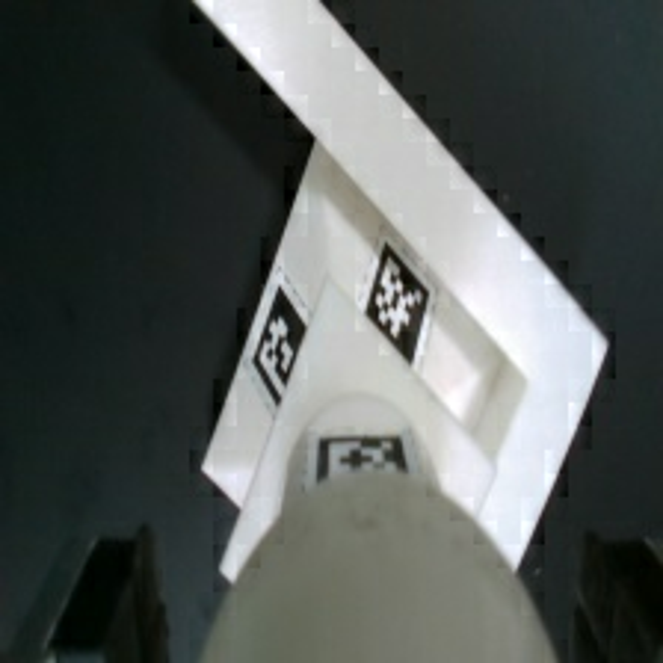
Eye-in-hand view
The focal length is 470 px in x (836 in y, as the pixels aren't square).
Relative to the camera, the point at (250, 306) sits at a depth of 0.187 meters.
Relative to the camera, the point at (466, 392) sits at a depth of 0.178 meters.
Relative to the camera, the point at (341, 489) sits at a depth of 0.072 meters.
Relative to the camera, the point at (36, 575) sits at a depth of 0.200 meters.
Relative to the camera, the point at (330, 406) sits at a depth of 0.126 meters.
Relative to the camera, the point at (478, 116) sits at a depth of 0.180 meters.
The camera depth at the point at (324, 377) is 0.125 meters.
